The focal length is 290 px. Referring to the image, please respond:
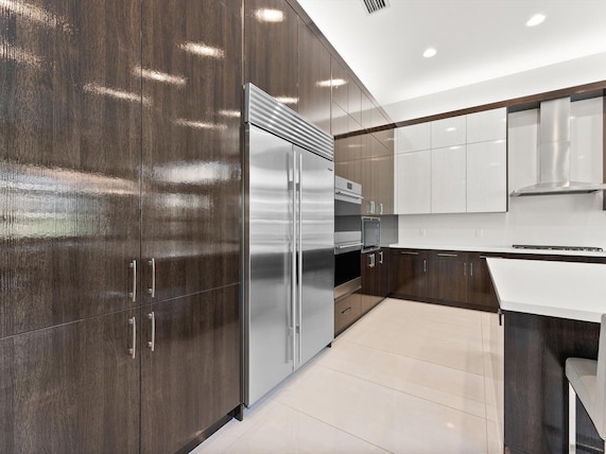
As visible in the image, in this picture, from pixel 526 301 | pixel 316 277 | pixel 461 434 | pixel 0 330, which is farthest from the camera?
pixel 316 277

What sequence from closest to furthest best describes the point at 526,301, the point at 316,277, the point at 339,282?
the point at 526,301, the point at 316,277, the point at 339,282

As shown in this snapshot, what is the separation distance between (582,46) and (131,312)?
18.3 feet

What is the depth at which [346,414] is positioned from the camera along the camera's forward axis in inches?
75.2

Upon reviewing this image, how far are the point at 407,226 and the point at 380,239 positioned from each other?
1067mm

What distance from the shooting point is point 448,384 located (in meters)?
2.28

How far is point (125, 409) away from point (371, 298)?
131 inches

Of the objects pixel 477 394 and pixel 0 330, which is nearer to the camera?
pixel 0 330

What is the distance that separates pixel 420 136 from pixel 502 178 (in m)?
1.34

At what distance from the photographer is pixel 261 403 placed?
79.4 inches

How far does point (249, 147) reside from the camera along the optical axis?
1794 mm

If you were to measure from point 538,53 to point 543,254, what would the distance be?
8.60ft

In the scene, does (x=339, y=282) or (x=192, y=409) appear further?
(x=339, y=282)

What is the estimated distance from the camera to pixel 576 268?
2.17 meters

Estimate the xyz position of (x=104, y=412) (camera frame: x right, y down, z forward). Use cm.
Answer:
(-78, 73, 114)

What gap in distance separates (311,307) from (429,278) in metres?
2.77

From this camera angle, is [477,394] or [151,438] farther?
[477,394]

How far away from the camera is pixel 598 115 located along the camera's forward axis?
3884 millimetres

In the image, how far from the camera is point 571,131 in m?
4.03

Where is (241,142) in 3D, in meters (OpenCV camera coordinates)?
(-0.38, -0.52, 1.81)

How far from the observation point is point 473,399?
209 centimetres

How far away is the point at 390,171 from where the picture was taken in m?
4.85

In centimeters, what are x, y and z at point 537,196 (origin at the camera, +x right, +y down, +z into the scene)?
(333, -43, 429)
